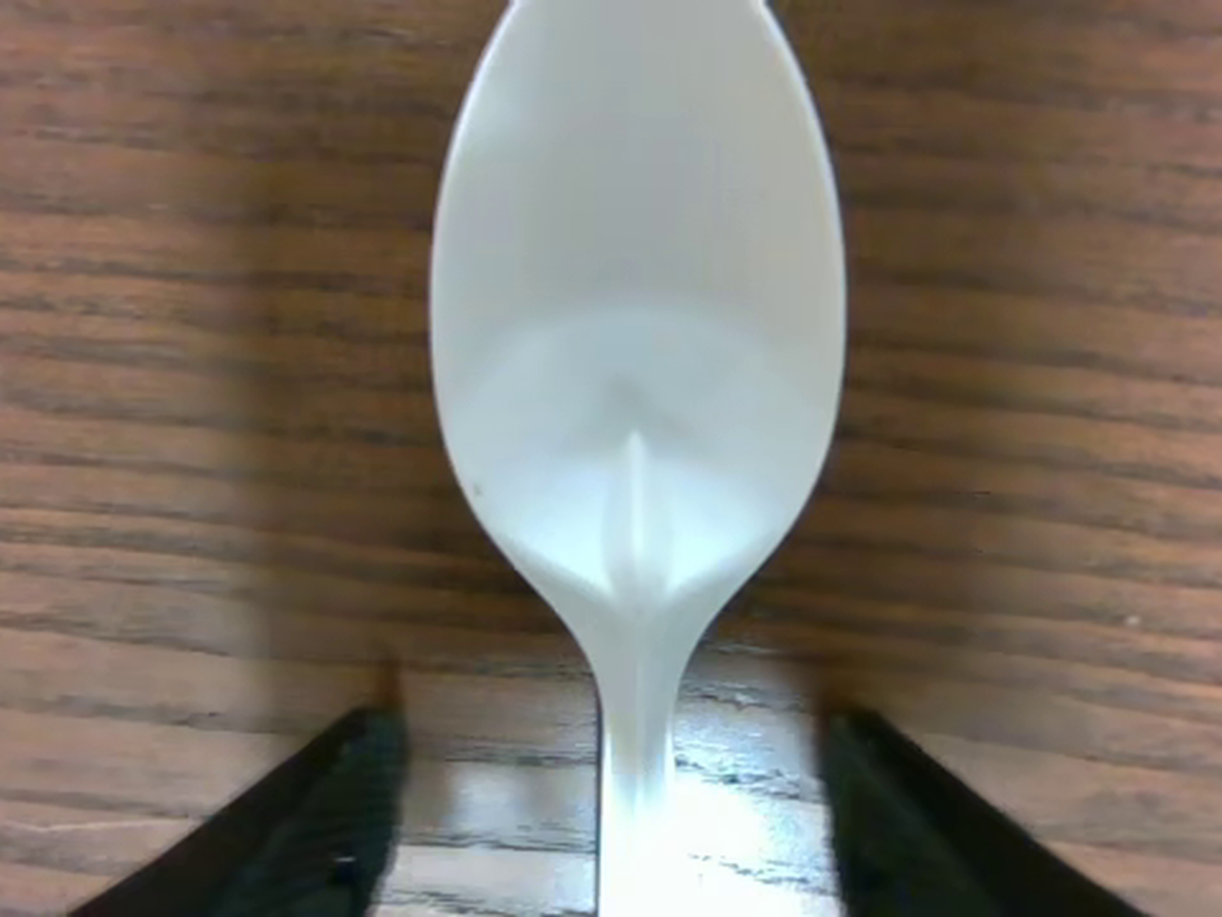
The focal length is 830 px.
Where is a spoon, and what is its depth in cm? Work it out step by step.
Pixel: (637, 245)
Edge pixels: (451, 458), (823, 458)
Apparent size = 823 - 451 = 372 px
Actual size ≈ 3.7 cm
Depth = focal length × actual size / apparent size = 830 × 3.7 / 372 = 8.3 cm
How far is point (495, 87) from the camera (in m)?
0.075
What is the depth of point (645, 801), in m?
0.097
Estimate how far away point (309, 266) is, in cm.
8.7
